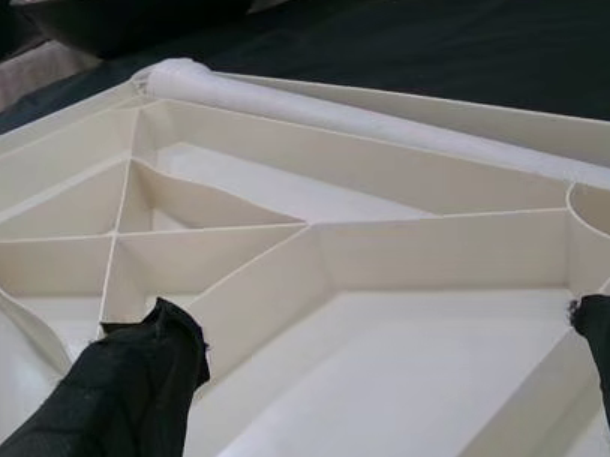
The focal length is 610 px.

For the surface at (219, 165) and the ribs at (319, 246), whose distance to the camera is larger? the surface at (219, 165)
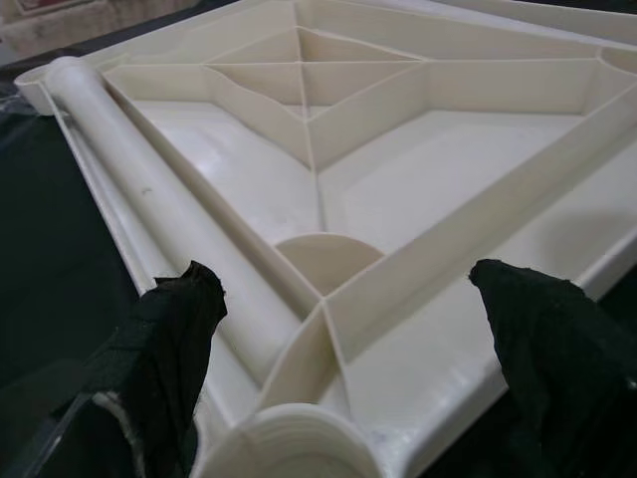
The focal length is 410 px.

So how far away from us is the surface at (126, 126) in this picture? 28.3 centimetres
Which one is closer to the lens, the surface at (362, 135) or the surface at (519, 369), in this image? the surface at (519, 369)
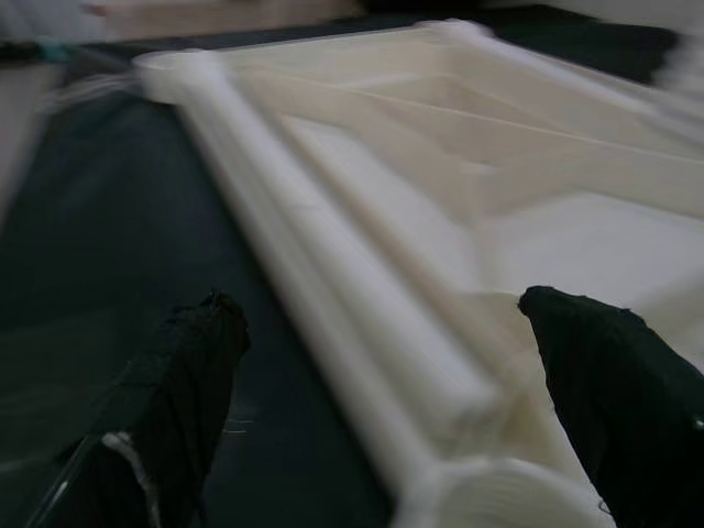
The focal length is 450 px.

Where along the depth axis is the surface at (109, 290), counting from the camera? 24.3 centimetres
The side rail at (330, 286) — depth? 18.4 centimetres
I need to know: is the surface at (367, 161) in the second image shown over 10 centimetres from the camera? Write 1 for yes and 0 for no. 1
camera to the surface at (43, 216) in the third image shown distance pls 29.9 centimetres
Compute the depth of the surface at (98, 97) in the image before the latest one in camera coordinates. 32.2 centimetres
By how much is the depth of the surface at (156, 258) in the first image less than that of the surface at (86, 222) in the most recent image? 4.6 centimetres
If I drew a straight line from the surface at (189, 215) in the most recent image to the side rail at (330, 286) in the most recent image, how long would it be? 15.9 centimetres
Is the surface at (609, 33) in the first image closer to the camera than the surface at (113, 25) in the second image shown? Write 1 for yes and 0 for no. 1
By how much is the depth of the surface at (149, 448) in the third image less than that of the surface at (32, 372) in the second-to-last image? 11.9 centimetres
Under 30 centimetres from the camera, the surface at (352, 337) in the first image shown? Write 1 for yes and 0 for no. 1
